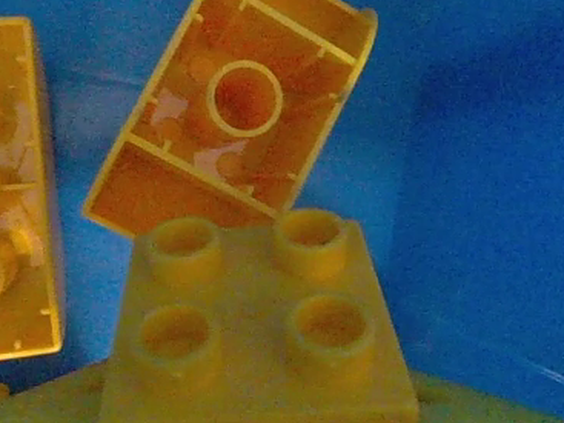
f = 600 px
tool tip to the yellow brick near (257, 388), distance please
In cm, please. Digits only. 3.3
